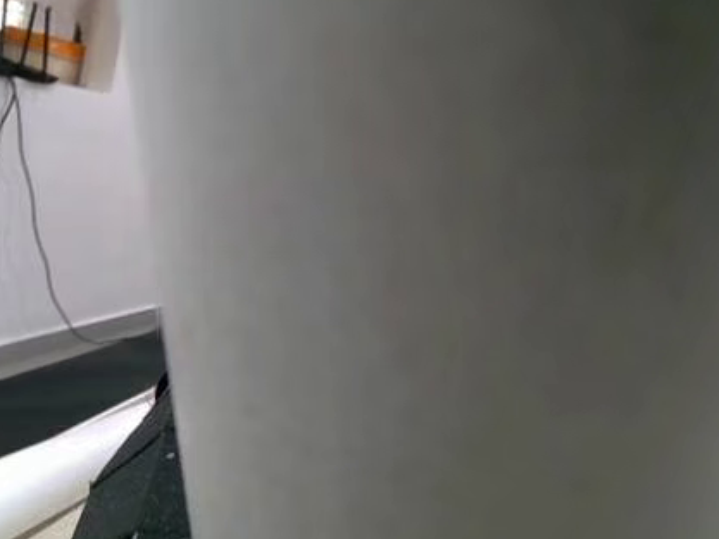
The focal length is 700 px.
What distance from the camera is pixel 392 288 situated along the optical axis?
0.132 feet

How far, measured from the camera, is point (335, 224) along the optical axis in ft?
0.129

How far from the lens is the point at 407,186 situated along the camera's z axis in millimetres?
38

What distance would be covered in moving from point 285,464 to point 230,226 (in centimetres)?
1.7

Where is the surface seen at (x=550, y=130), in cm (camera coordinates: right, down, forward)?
(1.0, -0.7, 3.8)

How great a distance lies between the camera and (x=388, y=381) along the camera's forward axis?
42 mm

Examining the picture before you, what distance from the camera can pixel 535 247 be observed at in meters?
0.039

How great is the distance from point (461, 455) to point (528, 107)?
0.022 metres

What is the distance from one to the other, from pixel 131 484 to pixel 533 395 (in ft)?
0.156

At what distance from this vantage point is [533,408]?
0.044 meters

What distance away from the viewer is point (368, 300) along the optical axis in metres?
0.040

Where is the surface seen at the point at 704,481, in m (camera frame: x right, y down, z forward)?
(0.022, 0.013, 0.046)

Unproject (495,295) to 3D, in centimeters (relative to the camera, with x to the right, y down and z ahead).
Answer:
(0.8, 0.1, 4.0)

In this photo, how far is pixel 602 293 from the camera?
0.041 metres

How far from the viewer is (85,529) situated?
7.1cm

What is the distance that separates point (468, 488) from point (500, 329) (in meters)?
0.011

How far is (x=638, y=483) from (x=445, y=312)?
0.017 metres
